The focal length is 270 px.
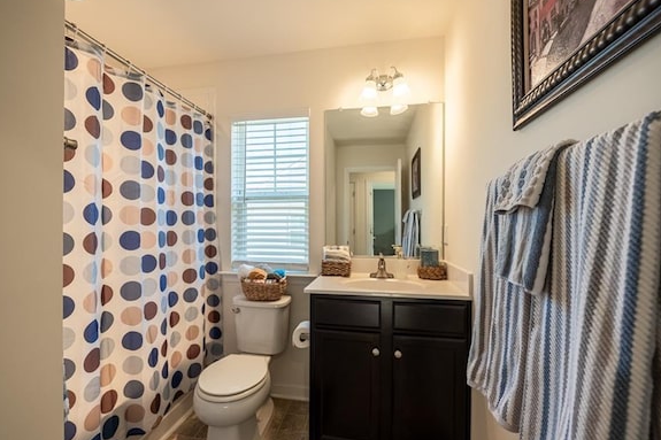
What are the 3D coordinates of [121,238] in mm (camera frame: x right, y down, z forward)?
(-1012, 91, 1268)

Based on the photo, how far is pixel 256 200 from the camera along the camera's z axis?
6.82ft

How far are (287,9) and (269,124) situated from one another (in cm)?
71

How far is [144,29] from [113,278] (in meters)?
1.59

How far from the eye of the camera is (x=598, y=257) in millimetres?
432

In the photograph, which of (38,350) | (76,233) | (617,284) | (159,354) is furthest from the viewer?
(159,354)

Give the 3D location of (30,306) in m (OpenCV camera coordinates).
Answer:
(-0.59, 0.17, 0.51)

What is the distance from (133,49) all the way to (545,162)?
101 inches

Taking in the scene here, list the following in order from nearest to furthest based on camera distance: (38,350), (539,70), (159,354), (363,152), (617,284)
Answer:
(617,284) → (38,350) → (539,70) → (159,354) → (363,152)

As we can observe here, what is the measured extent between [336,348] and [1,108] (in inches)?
56.6

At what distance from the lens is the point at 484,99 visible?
121 cm

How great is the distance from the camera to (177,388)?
5.16 feet

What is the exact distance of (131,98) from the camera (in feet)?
4.49

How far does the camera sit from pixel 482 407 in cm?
124

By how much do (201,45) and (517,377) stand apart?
2444mm

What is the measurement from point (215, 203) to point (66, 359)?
1.28 m

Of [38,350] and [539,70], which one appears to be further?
[539,70]

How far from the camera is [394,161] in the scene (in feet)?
6.48

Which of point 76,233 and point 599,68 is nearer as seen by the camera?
point 599,68

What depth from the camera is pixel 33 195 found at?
1.72 ft

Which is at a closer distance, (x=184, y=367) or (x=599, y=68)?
(x=599, y=68)

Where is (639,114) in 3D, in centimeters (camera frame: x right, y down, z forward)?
(56, -19, 53)

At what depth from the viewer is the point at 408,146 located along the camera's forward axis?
196 cm
